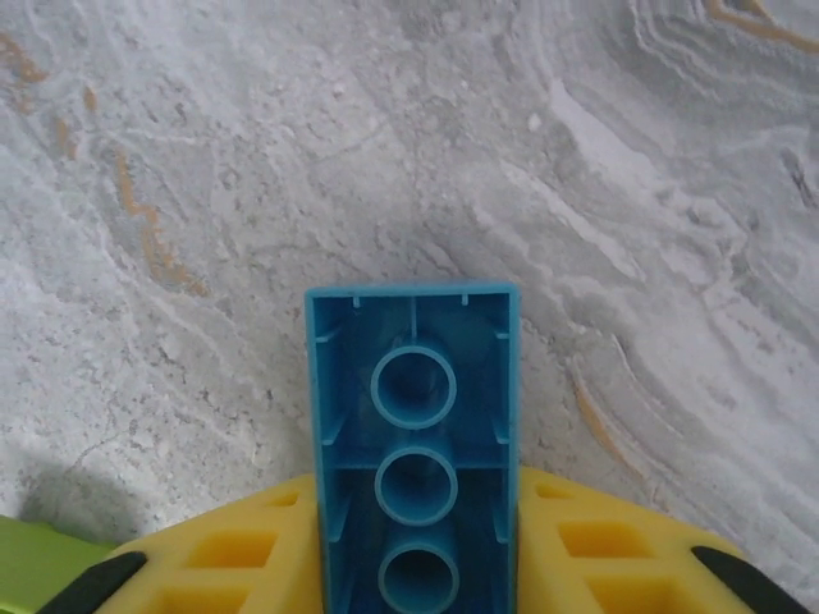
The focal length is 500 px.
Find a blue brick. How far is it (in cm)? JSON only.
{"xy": [413, 363], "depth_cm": 9.1}
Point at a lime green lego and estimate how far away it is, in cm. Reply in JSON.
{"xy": [41, 559], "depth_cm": 9.9}
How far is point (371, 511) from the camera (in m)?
0.09
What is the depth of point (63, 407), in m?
0.11
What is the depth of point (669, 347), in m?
0.10
